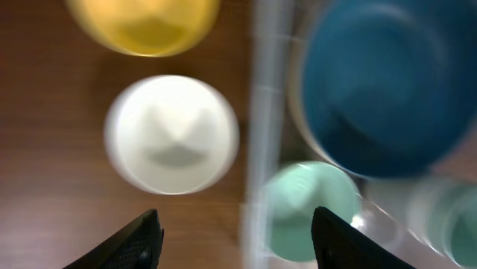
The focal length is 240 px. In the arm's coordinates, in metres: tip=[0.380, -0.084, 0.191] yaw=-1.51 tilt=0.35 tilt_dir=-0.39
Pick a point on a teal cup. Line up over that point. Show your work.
Teal cup: at (310, 185)
Where the gripper would land: (213, 141)
Offset right in the image ≈ 0.124 m
Offset up in the image ≈ -0.062 m
Image right, in the arm's axes = (cos(yaw), sin(yaw)) = (cos(-1.51), sin(-1.51)) = (0.061, -0.998)
Image up, in the arm's axes = (-sin(yaw), cos(yaw)) = (0.998, 0.061)
Move = offset right × image right + offset up × image up = 0.124 × (0.061, -0.998) + (-0.062) × (0.998, 0.061) = (-0.054, -0.128) m
Target = tip + move = (0.380, -0.084) + (-0.054, -0.128) = (0.326, -0.212) m
Length of the move = √((-0.054)² + (-0.128)²) = 0.139 m
Already lined up (within 0.02 m)? 0.139 ≥ 0.02, so no
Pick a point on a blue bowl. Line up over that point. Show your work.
Blue bowl: at (390, 78)
Where the gripper would land: (213, 141)
Offset right in the image ≈ 0.210 m
Offset up in the image ≈ 0.074 m
Image right, in the arm's axes = (cos(yaw), sin(yaw)) = (cos(-1.51), sin(-1.51)) = (0.061, -0.998)
Image up, in the arm's axes = (-sin(yaw), cos(yaw)) = (0.998, 0.061)
Move = offset right × image right + offset up × image up = 0.210 × (0.061, -0.998) + 0.074 × (0.998, 0.061) = (0.087, -0.205) m
Target = tip + move = (0.380, -0.084) + (0.087, -0.205) = (0.467, -0.289) m
Length of the move = √(0.087² + (-0.205)²) = 0.223 m
Already lined up (within 0.02 m)? 0.223 ≥ 0.02, so no
